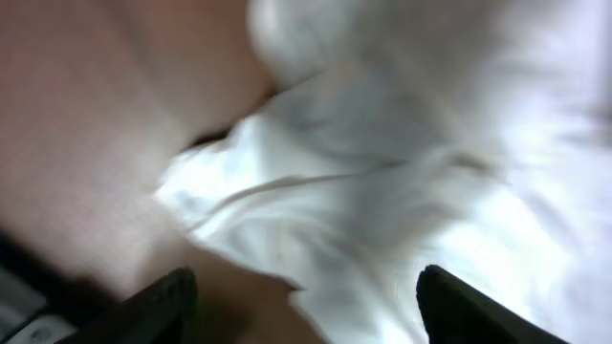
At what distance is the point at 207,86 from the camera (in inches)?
7.66

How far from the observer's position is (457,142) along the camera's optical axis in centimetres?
23.8

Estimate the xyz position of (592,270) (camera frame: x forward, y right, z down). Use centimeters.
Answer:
(30.3, 28.0, 9.7)

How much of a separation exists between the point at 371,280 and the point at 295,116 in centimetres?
15.1

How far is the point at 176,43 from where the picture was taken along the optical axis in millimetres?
185

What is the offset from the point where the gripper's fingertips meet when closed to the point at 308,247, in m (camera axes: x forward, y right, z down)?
(0.145, 0.001, 0.024)

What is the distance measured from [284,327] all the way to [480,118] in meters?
0.229

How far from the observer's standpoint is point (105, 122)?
189 millimetres

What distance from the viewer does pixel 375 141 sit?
0.227 m

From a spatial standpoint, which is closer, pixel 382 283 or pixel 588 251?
pixel 382 283

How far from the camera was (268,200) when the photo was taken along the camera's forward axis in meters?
0.224

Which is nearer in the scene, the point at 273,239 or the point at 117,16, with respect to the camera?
the point at 117,16

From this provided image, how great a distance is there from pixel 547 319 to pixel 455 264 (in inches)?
5.48

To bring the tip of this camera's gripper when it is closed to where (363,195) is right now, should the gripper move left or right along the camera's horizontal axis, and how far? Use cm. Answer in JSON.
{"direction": "right", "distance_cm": 4.3}

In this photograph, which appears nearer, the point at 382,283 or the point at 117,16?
the point at 117,16

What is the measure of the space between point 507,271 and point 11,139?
381 millimetres

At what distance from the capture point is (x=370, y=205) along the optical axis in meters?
0.241

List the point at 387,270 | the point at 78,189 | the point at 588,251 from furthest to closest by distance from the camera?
the point at 588,251 > the point at 387,270 > the point at 78,189

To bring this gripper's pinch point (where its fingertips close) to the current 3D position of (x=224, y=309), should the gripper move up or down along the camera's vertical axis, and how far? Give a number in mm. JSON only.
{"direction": "down", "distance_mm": 73}

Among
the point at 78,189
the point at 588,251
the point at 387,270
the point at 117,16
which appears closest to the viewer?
the point at 117,16

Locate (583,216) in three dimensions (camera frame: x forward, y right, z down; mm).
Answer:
(282, 253, 40)

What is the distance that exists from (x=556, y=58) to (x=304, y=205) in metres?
0.221

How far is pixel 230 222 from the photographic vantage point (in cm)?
22.3

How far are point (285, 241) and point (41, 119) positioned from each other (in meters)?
0.172

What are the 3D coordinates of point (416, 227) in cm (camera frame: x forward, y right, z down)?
(25.3, 8.8, 4.5)

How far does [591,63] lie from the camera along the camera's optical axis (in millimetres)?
240

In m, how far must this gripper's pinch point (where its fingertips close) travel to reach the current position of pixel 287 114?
0.136
